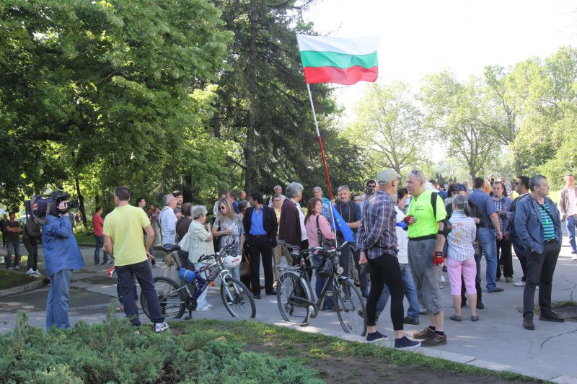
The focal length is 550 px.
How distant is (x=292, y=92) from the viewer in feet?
90.6

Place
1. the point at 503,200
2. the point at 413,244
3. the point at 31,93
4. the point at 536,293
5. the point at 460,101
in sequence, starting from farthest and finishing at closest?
1. the point at 460,101
2. the point at 31,93
3. the point at 503,200
4. the point at 536,293
5. the point at 413,244

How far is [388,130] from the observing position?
2685 inches

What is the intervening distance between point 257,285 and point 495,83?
74.3 metres

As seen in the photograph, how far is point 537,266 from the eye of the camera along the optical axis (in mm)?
7145

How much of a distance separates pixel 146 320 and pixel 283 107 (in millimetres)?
19916

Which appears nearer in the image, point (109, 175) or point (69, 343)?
point (69, 343)

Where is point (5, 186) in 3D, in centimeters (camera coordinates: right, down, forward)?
(-780, -14, 1516)

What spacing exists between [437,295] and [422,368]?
45.3 inches

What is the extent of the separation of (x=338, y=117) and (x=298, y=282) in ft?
129

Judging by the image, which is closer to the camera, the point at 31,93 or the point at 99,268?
the point at 31,93

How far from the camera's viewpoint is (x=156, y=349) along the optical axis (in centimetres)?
507

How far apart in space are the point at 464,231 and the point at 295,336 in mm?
2899

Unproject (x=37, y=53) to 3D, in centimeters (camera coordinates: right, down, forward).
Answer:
(-647, -357, 1420)

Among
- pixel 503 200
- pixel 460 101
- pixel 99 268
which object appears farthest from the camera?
pixel 460 101

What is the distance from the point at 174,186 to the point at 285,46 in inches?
335

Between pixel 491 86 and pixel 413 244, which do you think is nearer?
pixel 413 244

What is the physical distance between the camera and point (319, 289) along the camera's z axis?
822 centimetres

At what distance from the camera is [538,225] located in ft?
23.4

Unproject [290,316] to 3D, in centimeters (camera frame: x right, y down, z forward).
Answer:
(3, 178, 784)

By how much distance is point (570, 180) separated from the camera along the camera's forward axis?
1368 centimetres

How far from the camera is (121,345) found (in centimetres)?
505

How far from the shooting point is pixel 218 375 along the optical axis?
4.38 meters
